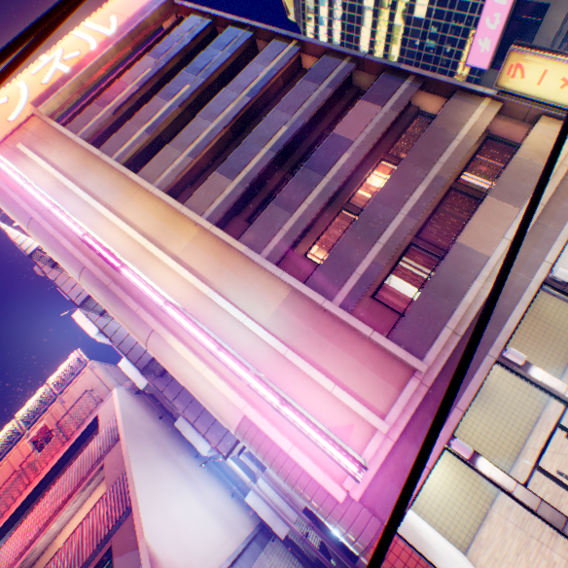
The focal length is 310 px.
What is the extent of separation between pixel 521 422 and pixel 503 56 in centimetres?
2181

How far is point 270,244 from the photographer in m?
11.3

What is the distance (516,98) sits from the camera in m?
11.2

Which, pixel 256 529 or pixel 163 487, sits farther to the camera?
pixel 256 529

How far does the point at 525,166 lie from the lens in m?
10.3

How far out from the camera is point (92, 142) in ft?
54.5

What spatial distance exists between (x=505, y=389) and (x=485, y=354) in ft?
26.9

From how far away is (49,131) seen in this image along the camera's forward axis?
17.1 meters

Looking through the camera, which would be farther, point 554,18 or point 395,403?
point 554,18

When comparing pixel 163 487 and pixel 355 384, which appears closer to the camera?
pixel 355 384

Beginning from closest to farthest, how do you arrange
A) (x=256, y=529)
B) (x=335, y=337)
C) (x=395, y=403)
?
(x=395, y=403) → (x=335, y=337) → (x=256, y=529)

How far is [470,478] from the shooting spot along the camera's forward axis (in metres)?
13.4

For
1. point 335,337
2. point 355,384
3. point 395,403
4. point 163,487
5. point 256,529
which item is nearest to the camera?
point 395,403

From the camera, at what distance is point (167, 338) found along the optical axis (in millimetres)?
10482

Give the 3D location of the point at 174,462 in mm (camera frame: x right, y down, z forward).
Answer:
(-4754, 7797, 13564)

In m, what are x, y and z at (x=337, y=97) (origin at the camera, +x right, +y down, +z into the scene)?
(2.62, -8.95, 15.09)

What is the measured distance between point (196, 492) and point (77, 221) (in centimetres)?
1177

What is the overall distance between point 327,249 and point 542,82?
895 centimetres

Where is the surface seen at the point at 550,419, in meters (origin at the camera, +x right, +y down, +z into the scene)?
(11.26, 5.72, 12.67)

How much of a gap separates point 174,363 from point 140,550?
5255mm

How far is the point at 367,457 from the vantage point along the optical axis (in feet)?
26.5

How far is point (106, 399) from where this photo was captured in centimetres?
1625

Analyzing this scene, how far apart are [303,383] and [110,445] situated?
31.6ft
